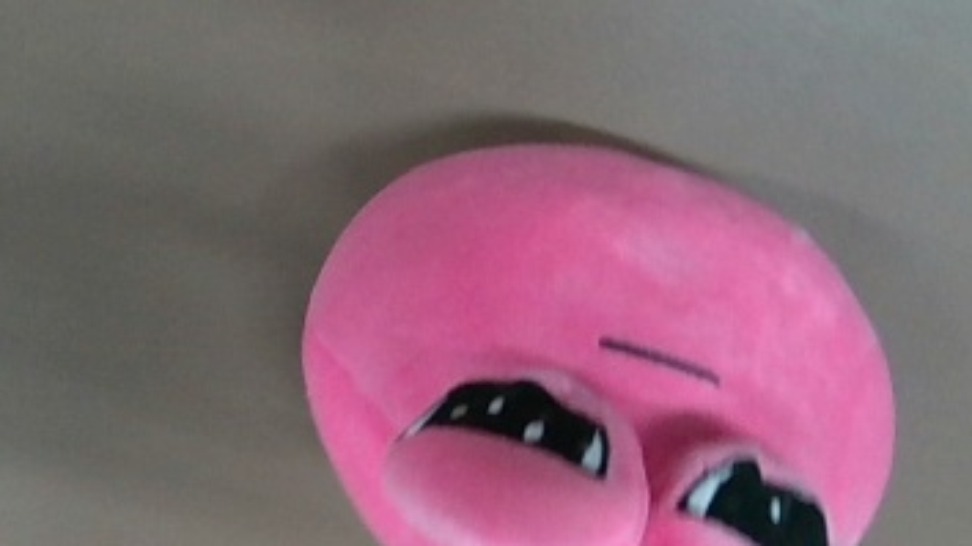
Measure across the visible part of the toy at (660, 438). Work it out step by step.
Actual size: about 18.4 cm
Edge pixels: (306, 323), (875, 508)
Apparent size = sqrt((875 - 306)^2 + (508 - 323)^2) = 598 px
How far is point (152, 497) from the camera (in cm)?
46.0
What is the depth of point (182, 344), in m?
0.428
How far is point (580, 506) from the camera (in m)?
0.228
